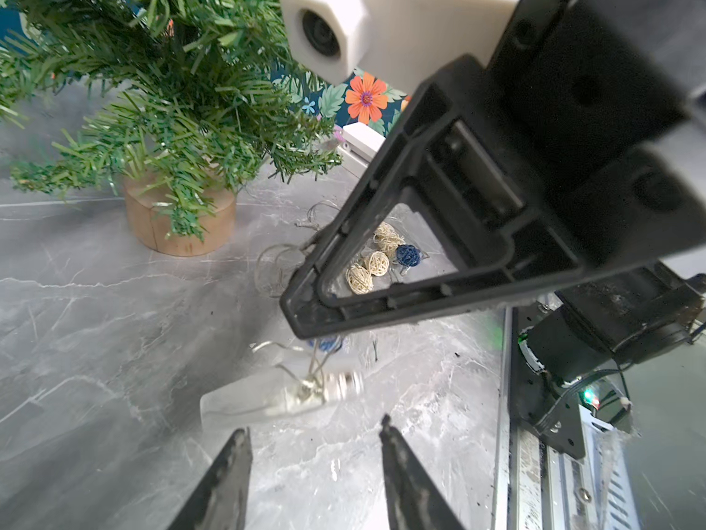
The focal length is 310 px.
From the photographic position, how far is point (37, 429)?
0.573ft

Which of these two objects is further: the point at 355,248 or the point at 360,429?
the point at 360,429

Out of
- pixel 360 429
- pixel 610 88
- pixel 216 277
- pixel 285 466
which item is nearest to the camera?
pixel 610 88

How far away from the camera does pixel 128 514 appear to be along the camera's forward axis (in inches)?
6.66

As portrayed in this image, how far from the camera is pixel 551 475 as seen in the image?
0.302 m

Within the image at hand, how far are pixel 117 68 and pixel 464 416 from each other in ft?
1.257

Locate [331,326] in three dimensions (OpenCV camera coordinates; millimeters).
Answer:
(-7, 17, 88)

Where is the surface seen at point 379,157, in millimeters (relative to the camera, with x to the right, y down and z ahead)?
(7, -30, 94)

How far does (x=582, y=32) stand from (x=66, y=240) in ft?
1.213

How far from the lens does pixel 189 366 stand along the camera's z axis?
23.7 centimetres

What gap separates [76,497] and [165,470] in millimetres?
47

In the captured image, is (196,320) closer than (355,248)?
No

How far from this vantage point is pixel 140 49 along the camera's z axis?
19.3 cm

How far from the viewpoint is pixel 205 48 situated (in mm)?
174

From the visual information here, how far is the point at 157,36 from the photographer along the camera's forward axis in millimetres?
174

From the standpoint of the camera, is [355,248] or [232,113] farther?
[232,113]

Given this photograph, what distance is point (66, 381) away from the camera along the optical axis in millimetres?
196

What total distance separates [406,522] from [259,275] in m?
0.281

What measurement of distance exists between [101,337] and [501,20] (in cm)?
29.6

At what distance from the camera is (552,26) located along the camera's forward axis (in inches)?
2.91

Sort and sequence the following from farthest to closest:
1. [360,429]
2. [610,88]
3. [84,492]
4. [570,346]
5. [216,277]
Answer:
[570,346] → [216,277] → [360,429] → [84,492] → [610,88]

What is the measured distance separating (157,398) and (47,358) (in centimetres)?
8.2

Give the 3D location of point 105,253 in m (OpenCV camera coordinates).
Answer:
(-0.234, -0.010, 0.270)
